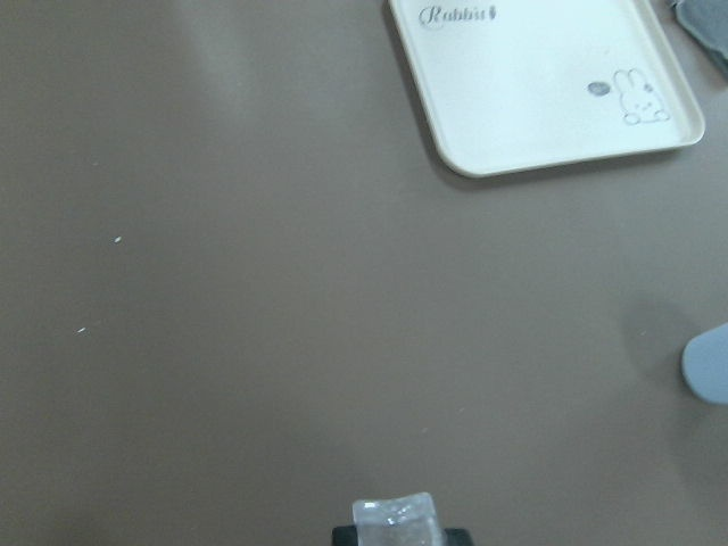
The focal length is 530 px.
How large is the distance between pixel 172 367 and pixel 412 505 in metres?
0.217

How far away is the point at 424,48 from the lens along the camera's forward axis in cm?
49.0

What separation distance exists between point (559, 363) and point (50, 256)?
1.247 feet

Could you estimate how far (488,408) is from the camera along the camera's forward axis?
1.298 ft

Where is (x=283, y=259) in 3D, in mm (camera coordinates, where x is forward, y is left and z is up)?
(391, 60, 12)

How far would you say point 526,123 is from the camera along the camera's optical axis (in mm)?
493

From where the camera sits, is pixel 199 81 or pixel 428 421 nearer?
pixel 428 421

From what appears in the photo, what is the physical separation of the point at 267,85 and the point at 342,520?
33.5 cm

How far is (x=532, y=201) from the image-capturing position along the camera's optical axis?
0.468 m

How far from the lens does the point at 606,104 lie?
0.529 metres

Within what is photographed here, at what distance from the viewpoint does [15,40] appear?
1.284 feet

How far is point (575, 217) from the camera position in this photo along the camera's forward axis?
18.70 inches

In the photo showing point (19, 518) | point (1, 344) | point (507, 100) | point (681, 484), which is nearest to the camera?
point (19, 518)

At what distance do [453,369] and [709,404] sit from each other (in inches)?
9.31

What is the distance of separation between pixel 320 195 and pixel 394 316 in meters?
0.112

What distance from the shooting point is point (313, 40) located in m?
0.461

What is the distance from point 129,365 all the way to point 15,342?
69 millimetres

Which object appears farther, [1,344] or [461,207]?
[461,207]

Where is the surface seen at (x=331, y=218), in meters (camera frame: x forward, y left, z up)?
(0.412, 0.026, 0.045)

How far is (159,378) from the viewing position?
34.3 centimetres

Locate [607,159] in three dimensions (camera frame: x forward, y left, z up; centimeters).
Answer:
(50.9, -23.4, 11.2)

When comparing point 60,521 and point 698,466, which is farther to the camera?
point 698,466

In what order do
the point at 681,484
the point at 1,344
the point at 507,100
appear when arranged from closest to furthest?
the point at 1,344, the point at 681,484, the point at 507,100
